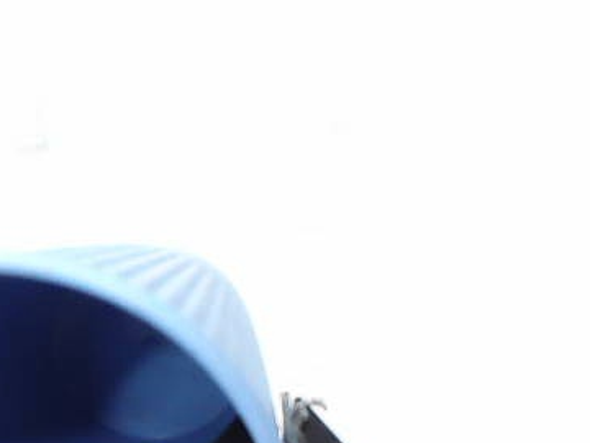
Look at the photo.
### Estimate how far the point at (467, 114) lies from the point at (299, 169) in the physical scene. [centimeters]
22.5

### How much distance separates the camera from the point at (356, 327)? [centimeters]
94.2

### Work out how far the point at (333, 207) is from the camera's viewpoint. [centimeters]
91.7

